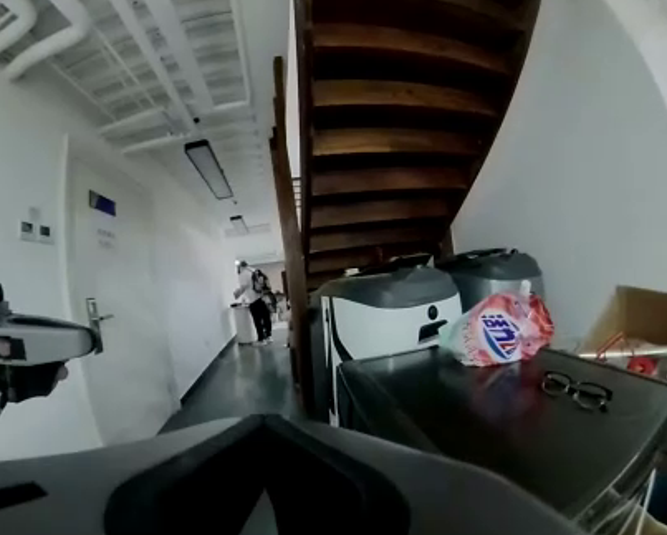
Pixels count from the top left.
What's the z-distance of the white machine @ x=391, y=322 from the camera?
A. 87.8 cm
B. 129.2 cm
A. 87.8 cm
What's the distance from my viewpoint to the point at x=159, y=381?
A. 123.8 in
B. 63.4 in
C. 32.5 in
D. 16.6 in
B. 63.4 in
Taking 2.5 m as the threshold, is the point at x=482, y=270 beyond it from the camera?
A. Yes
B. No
B. No
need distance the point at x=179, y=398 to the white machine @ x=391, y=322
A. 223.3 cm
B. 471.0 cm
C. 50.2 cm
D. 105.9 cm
A. 223.3 cm
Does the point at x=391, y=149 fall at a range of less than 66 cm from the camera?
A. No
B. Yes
A. No
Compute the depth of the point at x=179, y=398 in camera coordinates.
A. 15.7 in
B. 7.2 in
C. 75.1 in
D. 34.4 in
C. 75.1 in
